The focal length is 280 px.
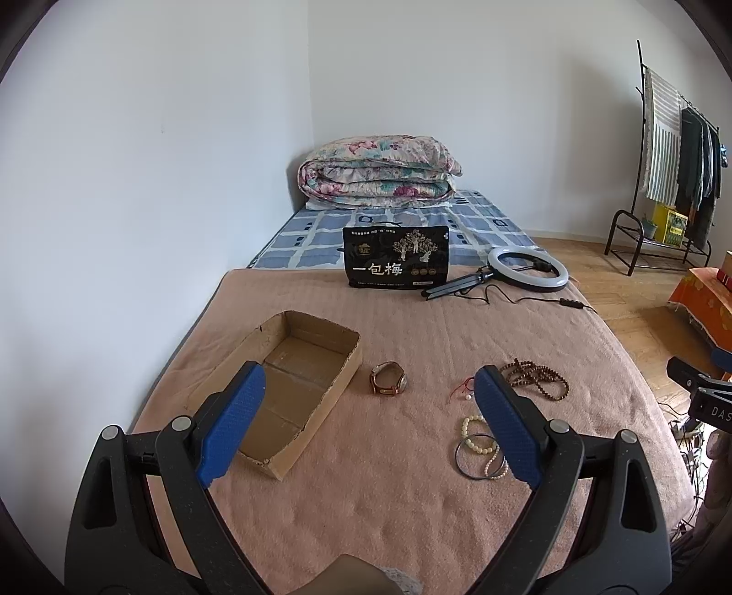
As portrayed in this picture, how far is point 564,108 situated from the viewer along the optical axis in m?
1.25

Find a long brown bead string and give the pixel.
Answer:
(540, 377)

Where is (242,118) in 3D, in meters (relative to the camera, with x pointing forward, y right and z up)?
(0.718, -0.400, 0.541)

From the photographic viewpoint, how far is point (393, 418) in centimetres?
37.5

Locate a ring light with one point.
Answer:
[528, 269]

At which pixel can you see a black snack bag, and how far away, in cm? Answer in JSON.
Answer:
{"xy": [396, 263], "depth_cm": 63.1}

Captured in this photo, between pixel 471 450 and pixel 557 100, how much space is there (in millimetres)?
2046

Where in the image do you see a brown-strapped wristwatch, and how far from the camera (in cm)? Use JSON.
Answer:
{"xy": [389, 378], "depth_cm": 44.1}

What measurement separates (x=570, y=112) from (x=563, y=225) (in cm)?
85.5

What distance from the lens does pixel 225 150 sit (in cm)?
65.6

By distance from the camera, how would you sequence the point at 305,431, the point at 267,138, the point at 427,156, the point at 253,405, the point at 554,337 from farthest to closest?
the point at 427,156
the point at 267,138
the point at 554,337
the point at 305,431
the point at 253,405

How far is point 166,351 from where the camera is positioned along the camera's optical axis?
467 millimetres

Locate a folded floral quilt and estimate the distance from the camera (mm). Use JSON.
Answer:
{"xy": [377, 171], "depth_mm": 1187}

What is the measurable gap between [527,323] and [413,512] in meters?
0.44

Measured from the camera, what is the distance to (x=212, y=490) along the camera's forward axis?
26.3cm

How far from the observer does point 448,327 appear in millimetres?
539

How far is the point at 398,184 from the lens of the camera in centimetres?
122.0

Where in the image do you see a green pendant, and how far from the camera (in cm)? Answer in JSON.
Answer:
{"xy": [462, 387], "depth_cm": 41.4}

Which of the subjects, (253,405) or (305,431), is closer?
(253,405)

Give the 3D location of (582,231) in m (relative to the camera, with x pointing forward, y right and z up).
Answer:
(1.694, 1.664, 0.438)

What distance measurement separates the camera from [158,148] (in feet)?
1.31

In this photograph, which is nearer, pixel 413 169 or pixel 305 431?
pixel 305 431

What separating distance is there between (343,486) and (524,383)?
32.0 centimetres
